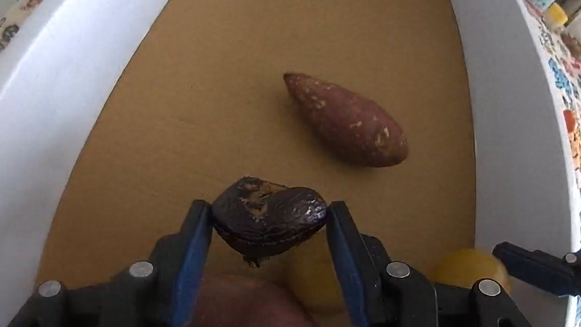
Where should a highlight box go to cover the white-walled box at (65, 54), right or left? left
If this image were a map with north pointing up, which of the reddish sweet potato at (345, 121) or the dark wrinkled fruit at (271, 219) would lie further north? the reddish sweet potato
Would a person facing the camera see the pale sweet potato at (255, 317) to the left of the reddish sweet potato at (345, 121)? no
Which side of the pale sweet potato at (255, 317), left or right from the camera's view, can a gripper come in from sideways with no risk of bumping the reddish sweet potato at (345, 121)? left
